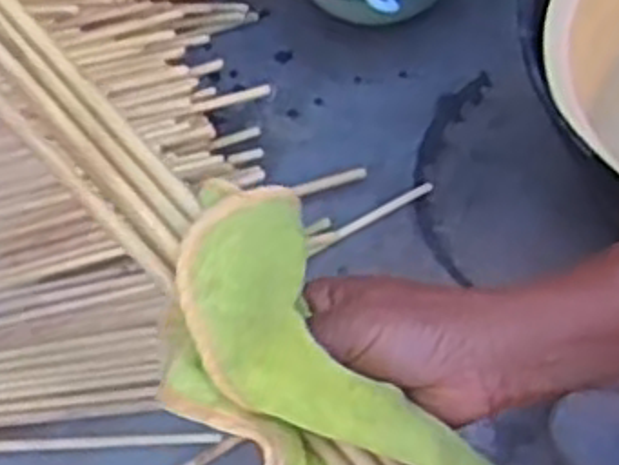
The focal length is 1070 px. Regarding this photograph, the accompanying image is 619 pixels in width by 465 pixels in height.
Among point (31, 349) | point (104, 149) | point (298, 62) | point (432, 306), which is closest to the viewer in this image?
point (432, 306)

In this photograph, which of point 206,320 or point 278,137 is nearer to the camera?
point 206,320

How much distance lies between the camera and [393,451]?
414mm

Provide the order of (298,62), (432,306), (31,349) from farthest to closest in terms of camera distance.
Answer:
(298,62), (31,349), (432,306)

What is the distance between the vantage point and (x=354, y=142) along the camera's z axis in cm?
95.2

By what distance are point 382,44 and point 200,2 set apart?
17.7 cm

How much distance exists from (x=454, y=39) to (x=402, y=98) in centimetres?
7.6

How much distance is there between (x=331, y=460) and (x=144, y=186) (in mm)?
143

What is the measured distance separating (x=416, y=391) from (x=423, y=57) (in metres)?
0.592

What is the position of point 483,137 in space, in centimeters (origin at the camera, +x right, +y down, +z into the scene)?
(15.2, -8.3, 92.8)

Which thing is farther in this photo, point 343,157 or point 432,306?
point 343,157

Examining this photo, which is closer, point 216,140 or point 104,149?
point 104,149

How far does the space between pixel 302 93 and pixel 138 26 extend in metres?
0.161

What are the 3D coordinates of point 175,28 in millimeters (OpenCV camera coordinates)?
(-123, -188, 986)

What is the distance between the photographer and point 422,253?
2.929 feet

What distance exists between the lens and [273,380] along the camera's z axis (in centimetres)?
41.0

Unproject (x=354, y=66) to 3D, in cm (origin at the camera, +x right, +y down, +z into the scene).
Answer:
(4.2, -15.4, 99.0)

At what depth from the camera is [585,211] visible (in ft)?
2.782

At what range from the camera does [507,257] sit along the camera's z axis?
33.85 inches

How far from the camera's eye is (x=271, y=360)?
412 millimetres

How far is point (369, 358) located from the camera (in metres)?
0.429

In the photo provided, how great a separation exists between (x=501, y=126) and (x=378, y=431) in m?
0.560

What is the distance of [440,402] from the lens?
1.420ft
